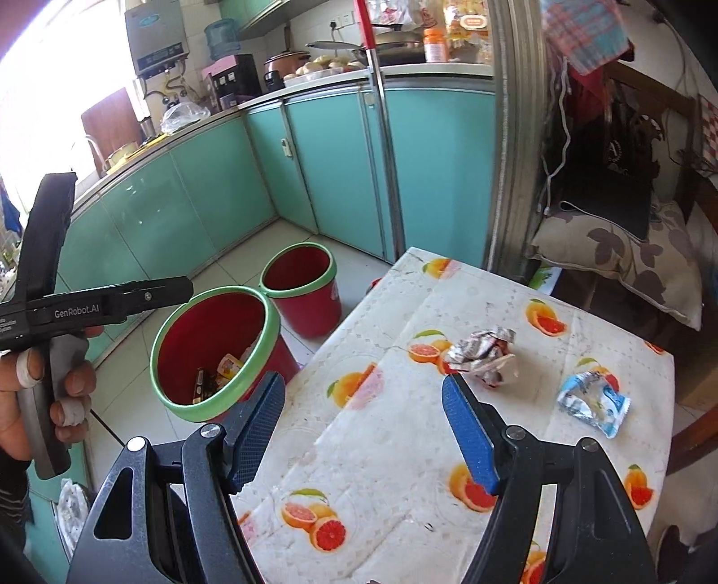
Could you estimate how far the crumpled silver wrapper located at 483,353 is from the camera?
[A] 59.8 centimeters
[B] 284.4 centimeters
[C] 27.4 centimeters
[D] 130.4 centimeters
[C]
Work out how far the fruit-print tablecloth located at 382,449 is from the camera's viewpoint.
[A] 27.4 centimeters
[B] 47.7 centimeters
[A]
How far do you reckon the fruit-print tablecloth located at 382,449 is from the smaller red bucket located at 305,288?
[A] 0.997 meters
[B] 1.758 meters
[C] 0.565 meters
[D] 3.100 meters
[C]
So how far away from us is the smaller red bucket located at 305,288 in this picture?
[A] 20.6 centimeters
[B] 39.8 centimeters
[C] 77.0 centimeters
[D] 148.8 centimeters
[C]
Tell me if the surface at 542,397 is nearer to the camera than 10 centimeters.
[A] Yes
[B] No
[B]
